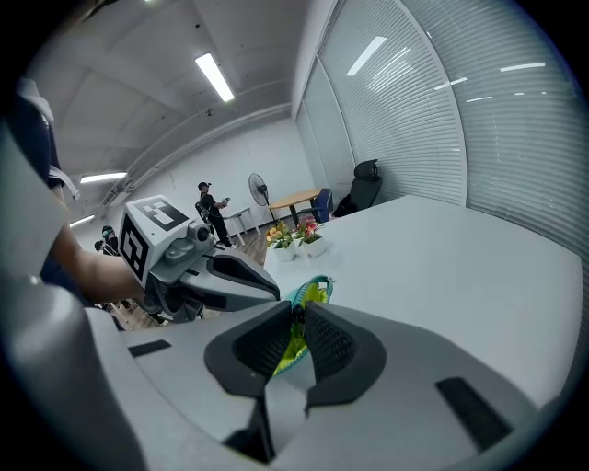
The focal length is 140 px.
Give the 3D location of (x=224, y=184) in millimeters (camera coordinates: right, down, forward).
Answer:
(-1886, -1235, 3208)

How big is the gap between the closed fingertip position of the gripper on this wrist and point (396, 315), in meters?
0.262

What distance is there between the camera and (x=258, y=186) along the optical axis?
9.805ft

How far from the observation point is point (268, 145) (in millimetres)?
3020

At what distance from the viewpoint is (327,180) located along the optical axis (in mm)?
2389

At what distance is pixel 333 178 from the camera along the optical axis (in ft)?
6.806

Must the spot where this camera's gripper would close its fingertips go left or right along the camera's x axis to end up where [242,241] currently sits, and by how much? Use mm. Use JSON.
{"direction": "left", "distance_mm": 1278}

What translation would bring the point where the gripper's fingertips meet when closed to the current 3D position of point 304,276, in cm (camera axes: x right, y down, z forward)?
(2.6, 8.8, 33.2)

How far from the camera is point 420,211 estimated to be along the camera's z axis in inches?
21.68

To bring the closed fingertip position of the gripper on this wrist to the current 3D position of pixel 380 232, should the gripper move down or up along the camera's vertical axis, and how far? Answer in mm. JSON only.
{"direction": "up", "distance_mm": 55}

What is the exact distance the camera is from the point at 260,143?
2.991m

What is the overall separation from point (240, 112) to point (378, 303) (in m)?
4.023

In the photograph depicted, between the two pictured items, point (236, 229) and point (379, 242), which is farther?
point (236, 229)

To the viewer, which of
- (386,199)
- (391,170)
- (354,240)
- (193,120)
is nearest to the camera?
(354,240)

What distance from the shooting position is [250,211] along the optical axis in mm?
3189

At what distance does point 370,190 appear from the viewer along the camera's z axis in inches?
38.12

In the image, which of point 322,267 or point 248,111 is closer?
point 322,267

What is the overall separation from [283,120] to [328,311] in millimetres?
3936

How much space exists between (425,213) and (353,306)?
0.577 meters

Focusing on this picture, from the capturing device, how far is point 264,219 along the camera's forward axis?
357.1 centimetres

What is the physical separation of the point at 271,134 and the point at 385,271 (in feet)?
12.149

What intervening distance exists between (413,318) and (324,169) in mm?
2506

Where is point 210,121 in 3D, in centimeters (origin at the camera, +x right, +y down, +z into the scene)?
(-207.0, -261.8, 244.2)

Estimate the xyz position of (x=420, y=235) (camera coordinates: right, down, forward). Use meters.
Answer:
(0.437, 0.008, 0.407)

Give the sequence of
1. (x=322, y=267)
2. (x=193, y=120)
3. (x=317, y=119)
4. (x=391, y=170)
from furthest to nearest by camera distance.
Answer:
(x=193, y=120)
(x=317, y=119)
(x=391, y=170)
(x=322, y=267)

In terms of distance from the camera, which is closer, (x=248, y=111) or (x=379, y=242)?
(x=379, y=242)

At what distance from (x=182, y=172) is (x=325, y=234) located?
4313 millimetres
